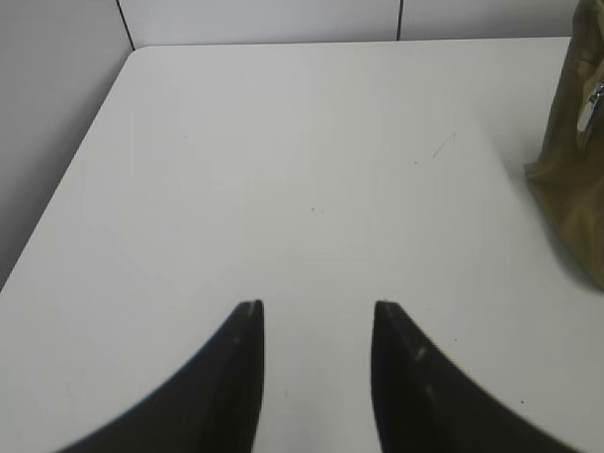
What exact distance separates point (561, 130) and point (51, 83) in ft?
1.718

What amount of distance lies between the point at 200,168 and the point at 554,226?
0.359 meters

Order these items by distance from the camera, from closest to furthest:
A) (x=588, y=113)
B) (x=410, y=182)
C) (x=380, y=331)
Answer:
1. (x=380, y=331)
2. (x=588, y=113)
3. (x=410, y=182)

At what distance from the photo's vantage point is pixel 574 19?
0.350 m

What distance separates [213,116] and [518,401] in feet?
1.463

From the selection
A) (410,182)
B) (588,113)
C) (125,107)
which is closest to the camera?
(588,113)

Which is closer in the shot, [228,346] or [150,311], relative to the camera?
[228,346]

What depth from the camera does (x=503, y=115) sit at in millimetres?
568

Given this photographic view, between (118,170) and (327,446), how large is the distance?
36.5cm

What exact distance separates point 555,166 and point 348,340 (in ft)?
0.792

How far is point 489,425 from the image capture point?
0.232ft

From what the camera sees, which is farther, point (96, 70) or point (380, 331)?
point (96, 70)

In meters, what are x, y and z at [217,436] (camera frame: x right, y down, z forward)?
(-0.012, 0.029, 0.070)

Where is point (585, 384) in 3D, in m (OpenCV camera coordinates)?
(0.208, 0.115, 0.362)

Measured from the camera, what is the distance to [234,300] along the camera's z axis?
1.392 feet

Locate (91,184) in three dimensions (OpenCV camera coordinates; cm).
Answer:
(-22.7, -4.6, 52.9)

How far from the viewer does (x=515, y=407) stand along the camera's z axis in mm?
355

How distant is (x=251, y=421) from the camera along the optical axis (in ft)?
0.348

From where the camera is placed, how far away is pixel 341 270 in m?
0.439

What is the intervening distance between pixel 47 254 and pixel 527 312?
0.430 metres

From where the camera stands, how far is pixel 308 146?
21.76 inches

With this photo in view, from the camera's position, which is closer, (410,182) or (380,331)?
(380,331)

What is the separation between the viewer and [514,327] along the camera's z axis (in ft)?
1.291
